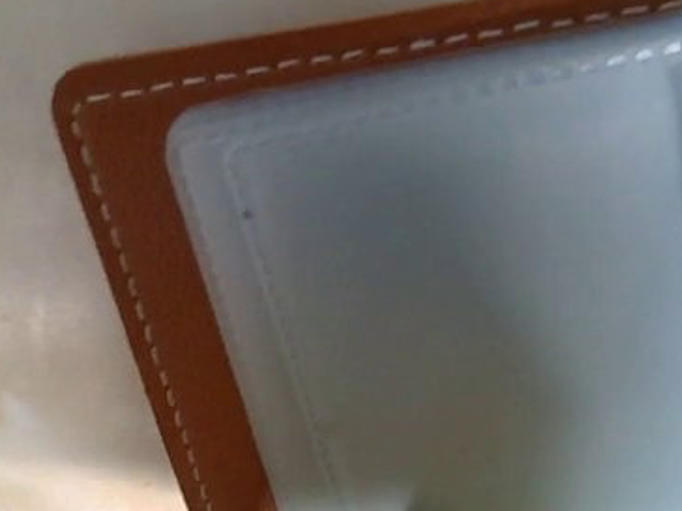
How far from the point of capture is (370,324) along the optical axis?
8.0 cm

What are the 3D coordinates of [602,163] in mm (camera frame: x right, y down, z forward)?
(25, -9, 72)

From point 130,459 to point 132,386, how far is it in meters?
0.013

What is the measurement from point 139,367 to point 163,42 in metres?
0.037

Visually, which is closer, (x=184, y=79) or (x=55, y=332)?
(x=184, y=79)

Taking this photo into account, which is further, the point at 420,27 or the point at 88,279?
the point at 88,279

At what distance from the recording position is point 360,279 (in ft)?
0.257

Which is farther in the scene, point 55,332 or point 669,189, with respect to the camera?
point 55,332

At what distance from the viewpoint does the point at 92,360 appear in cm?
9.6

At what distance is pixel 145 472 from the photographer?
10.3 centimetres

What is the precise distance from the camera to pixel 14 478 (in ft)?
0.353

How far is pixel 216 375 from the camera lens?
0.085 metres

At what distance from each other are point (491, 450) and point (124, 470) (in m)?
0.052

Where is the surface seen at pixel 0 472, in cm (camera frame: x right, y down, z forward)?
(-5.1, 3.3, 10.7)

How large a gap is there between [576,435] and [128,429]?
0.059 meters

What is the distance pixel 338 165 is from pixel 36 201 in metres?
0.038

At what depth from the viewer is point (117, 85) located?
0.073 m

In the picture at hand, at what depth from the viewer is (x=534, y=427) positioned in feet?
0.277

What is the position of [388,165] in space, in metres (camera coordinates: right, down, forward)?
(0.005, -0.009, 0.073)

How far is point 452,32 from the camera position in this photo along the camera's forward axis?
0.069 m

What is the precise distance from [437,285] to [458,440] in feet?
0.067
